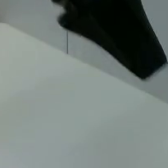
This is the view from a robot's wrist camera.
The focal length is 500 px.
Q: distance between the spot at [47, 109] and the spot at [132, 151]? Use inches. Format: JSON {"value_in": 7}
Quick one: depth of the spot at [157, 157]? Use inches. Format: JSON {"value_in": 29}
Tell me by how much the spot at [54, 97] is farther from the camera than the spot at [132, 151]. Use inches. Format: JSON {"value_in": 5}
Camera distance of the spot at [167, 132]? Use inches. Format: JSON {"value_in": 31}
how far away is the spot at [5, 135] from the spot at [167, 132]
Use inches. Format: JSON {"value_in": 10}
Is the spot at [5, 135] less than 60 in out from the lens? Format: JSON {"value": true}
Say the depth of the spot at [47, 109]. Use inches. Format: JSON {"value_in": 33}
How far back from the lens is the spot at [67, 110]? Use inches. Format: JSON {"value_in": 33}
